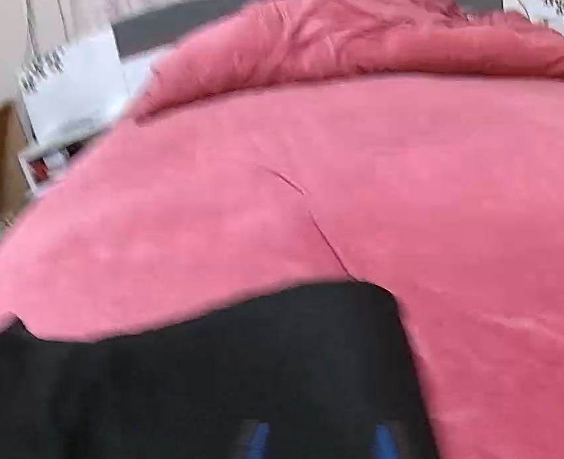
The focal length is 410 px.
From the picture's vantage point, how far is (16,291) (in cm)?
42.7

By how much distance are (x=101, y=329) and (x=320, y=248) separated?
204 millimetres

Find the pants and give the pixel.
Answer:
(217, 385)

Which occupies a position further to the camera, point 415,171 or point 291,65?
point 291,65

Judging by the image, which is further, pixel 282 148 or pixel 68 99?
pixel 68 99

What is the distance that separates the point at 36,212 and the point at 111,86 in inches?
54.15

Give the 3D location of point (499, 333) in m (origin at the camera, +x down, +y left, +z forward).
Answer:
(0.065, -0.149, 0.245)

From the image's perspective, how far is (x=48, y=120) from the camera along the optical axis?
184.2cm

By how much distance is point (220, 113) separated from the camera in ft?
3.12

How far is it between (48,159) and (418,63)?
1638 mm

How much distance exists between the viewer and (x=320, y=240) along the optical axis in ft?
1.22

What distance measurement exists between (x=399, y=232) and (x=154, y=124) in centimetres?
85.8

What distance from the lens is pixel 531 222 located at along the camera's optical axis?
350mm

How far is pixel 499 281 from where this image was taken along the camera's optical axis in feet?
0.95

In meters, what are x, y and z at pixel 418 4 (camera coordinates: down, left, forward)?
(-1.021, -0.549, 1.532)

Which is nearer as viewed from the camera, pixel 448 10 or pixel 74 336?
pixel 74 336

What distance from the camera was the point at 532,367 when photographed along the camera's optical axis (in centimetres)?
21.5

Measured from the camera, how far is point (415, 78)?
3.450ft
